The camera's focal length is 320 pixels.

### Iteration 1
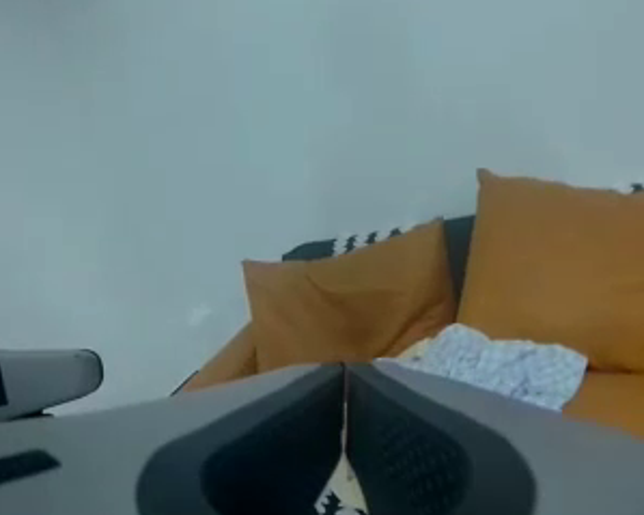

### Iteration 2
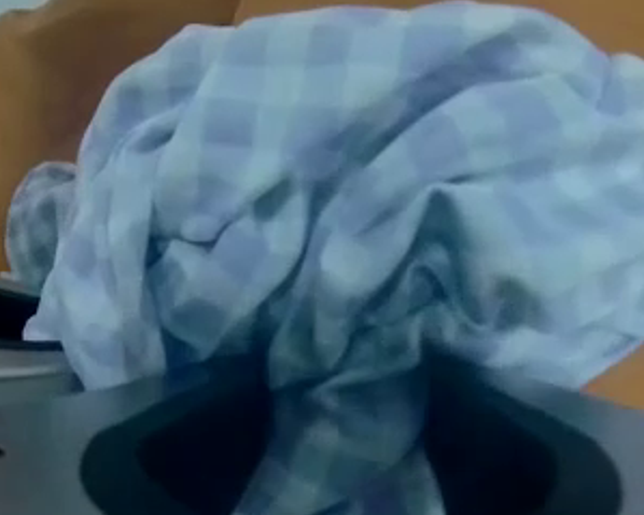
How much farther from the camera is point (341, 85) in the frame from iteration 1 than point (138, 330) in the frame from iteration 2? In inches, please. 25.2 inches.
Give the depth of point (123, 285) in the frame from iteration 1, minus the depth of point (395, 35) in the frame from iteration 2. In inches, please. 48.9 inches.
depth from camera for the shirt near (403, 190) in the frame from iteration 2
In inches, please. About 3.2 inches.
